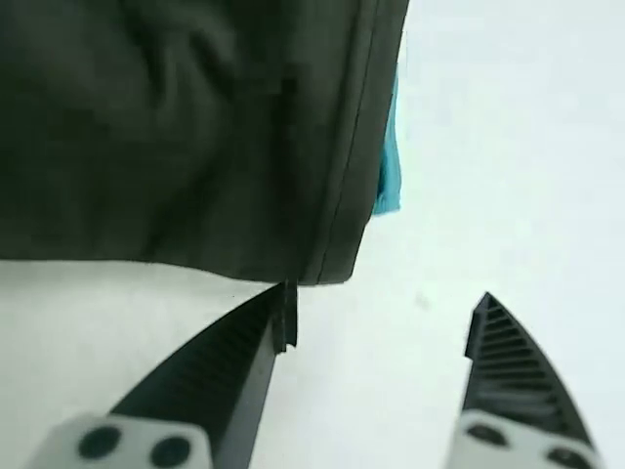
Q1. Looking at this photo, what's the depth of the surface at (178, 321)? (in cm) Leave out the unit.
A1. 20.0

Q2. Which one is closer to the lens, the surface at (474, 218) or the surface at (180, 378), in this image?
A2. surface at (180, 378)

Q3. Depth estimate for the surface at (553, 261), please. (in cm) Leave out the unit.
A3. 21.1

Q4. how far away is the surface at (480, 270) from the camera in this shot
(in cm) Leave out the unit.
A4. 20.8

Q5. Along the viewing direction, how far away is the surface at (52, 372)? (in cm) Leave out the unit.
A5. 19.9

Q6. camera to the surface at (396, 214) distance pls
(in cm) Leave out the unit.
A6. 20.2

